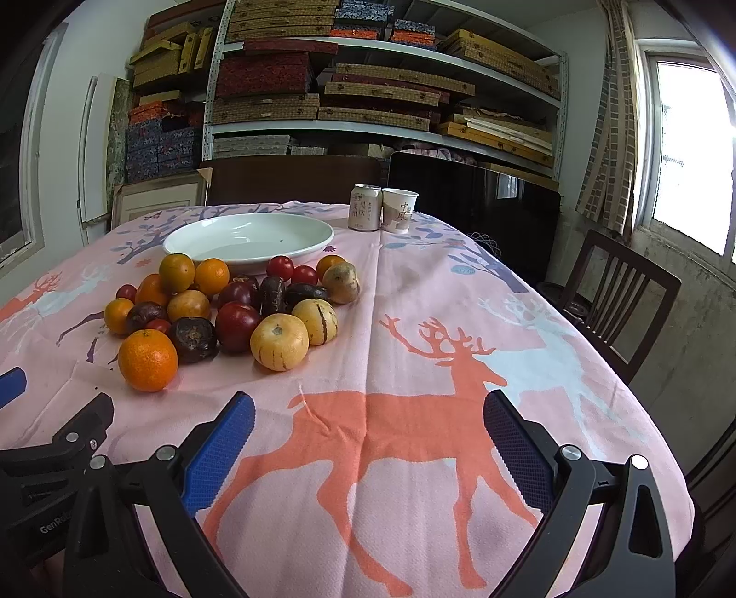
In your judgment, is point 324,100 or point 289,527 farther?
point 324,100

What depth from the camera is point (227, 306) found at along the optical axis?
0.201 meters

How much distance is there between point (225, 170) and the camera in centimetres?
111.0

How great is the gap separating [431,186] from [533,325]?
1070 mm

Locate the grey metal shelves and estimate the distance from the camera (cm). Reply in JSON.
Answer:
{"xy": [387, 129], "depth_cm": 113.5}

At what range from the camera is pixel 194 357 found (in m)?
0.181

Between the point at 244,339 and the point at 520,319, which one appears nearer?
the point at 244,339

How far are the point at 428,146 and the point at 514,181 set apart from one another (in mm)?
468

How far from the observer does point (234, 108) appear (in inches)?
37.93

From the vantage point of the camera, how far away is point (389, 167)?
1.127 m

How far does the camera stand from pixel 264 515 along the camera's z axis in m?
0.100

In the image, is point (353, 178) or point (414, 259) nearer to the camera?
point (414, 259)

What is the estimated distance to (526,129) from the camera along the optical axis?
113.8cm

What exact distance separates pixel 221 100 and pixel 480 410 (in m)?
1.533

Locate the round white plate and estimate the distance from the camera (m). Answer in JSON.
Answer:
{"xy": [249, 239], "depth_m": 0.425}

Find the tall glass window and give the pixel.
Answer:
(690, 152)

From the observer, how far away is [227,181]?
1.129 meters

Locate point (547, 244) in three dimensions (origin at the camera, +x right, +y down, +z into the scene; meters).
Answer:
(0.981, -0.384, 1.308)

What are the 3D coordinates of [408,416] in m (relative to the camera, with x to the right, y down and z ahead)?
(0.024, 0.064, 0.169)

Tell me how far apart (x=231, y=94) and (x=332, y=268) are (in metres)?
1.266
